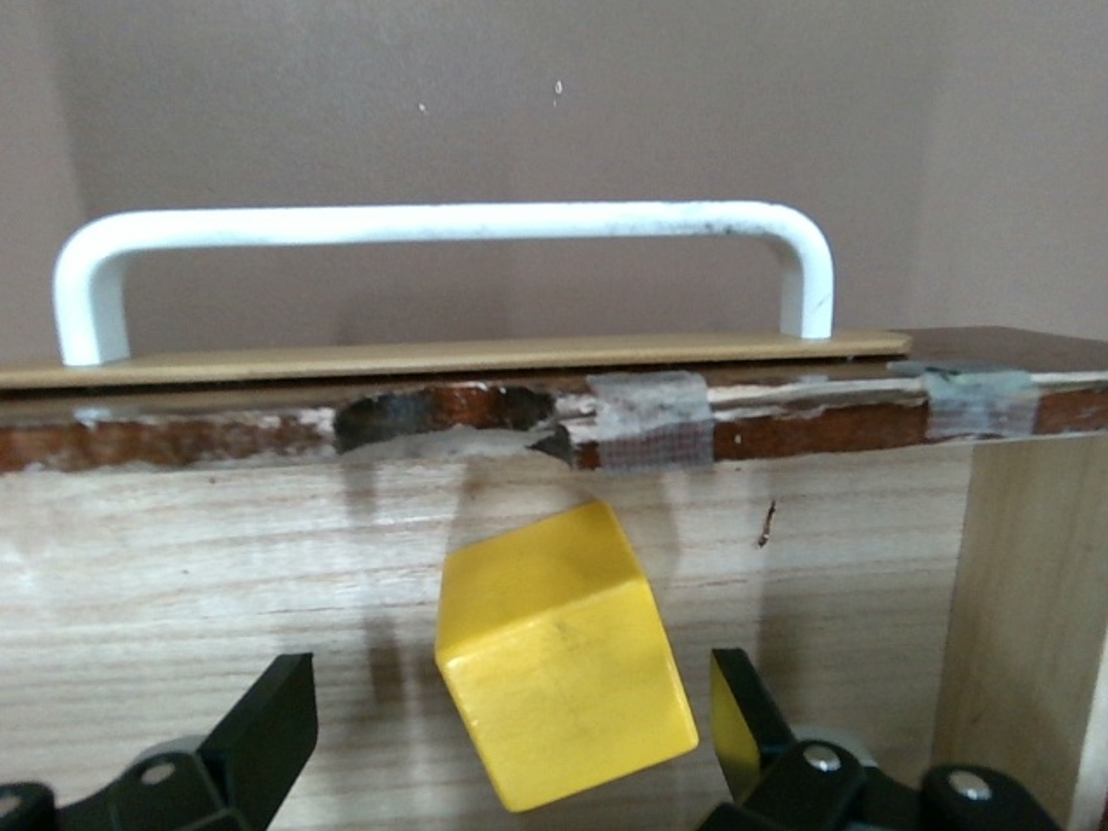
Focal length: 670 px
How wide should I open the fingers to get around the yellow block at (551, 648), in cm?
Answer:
I'd put it at 4.8 centimeters.
